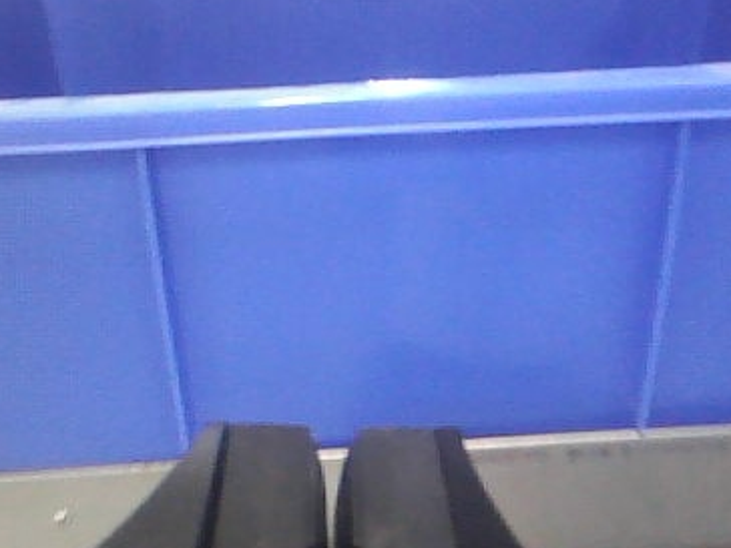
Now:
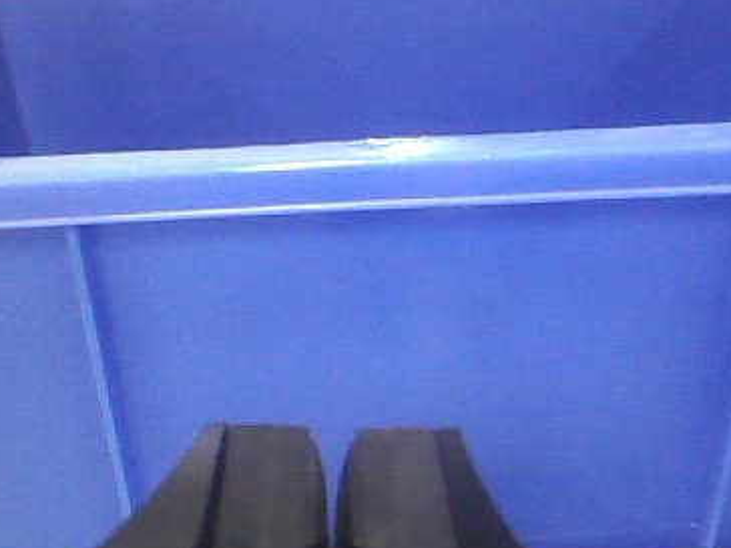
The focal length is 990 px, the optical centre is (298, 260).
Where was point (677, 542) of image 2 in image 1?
[616, 414]
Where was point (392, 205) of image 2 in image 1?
[386, 130]
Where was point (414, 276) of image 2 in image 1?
[403, 190]
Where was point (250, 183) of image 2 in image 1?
[276, 112]
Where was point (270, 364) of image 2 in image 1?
[289, 264]
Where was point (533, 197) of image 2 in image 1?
[494, 123]
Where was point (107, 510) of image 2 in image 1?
[157, 389]
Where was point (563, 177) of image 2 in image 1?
[516, 107]
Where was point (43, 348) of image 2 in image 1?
[110, 250]
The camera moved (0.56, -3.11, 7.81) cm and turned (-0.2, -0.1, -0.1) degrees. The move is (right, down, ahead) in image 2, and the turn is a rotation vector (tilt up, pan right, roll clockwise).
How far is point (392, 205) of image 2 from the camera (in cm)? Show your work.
In image 1: (386, 130)
Lens distortion: small
Without the rotation = (386, 130) rotated by (0.2, 0.1, 0.1) degrees = (388, 127)
Shift in y = 127 - 205 = -78 px
Pixels from centre = 127 - 260 = -133 px
Depth = (focal length * move down - pixels from centre * move ahead) / shift = (990 * (-3.11) - (-133) * 7.81) / (-78) = (-3078.9 - (-1038.73)) / (-78) = -2040.17 / (-78) = 26.2 cm
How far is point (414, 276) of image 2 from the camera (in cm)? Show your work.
In image 1: (403, 190)
Lens distortion: small
Without the rotation = (403, 190) rotated by (0.2, 0.1, 0.1) degrees = (405, 187)
Shift in y = 187 - 276 = -89 px
Pixels from centre = 187 - 260 = -73 px
Depth = (focal length * move down - pixels from centre * move ahead) / shift = (990 * (-3.11) - (-73) * 7.81) / (-89) = (-3078.9 - (-570.13)) / (-89) = -2508.77 / (-89) = 28.2 cm
